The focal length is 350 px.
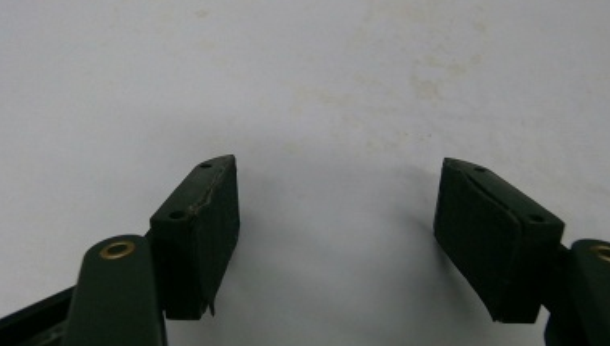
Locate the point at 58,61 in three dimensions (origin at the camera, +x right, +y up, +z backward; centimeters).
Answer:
(-9.9, 4.5, -14.1)

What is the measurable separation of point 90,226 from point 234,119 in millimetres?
59

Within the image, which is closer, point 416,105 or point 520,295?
point 520,295

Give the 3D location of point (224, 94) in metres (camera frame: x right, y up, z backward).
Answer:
(-0.031, 0.031, -0.137)

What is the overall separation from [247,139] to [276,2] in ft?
0.256

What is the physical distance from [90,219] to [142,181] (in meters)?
0.019

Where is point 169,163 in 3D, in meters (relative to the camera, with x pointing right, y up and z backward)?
(-0.047, 0.003, -0.121)

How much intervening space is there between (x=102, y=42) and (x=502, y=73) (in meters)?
0.171

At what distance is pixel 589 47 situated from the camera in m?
0.160

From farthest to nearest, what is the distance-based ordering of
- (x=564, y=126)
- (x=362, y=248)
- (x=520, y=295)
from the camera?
(x=564, y=126) → (x=362, y=248) → (x=520, y=295)

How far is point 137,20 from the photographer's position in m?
0.154

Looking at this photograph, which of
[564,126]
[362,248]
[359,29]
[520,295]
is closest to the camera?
[520,295]

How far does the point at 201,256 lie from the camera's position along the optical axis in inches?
2.68

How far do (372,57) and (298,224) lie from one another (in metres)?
0.082

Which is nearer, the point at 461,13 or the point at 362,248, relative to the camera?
the point at 362,248

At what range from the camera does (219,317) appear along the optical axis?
0.323 feet

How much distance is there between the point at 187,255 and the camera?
65 mm

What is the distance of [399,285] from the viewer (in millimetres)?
105

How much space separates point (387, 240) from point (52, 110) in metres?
0.129

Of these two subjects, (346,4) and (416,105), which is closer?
(416,105)

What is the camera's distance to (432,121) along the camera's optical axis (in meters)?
0.135

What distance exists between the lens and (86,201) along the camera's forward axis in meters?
0.113

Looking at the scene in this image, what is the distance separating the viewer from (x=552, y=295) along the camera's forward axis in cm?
6.4
